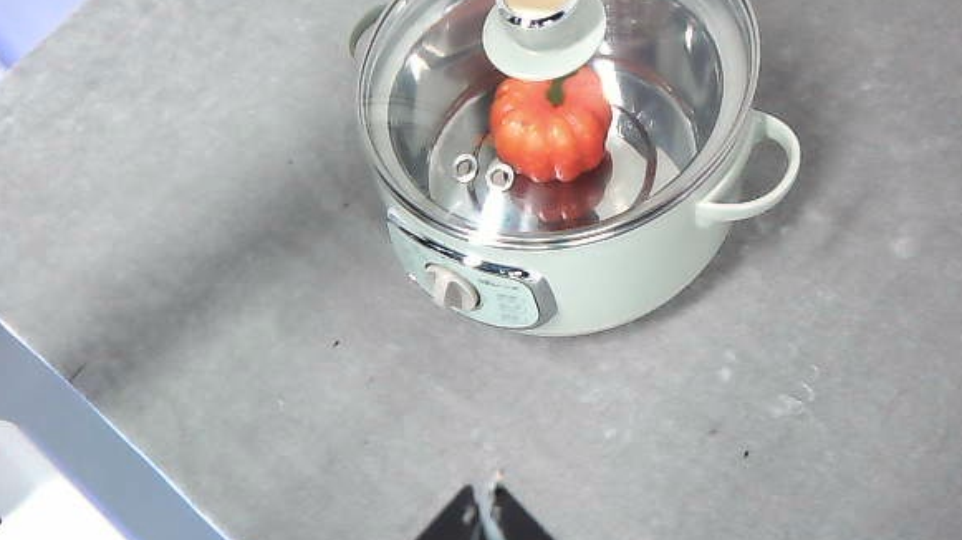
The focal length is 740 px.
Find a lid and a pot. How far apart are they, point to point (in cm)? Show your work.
Lid: pixel (547, 67), depth ≈ 42.3 cm
Pot: pixel (603, 290), depth ≈ 45.0 cm
Offset in the image plane ≈ 12.9 cm
Depth offset = 45.0 - 42.3 = 2.7 cm
Straight-line distance = sqrt(offset in the image plane^2 + depth offset^2) = sqrt(12.9^2 + 2.7^2) = 13.2 cm
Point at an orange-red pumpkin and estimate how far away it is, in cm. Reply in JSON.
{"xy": [550, 126], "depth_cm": 47.3}
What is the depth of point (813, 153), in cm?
55.5
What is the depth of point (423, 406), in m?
0.530
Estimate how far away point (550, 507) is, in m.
0.488
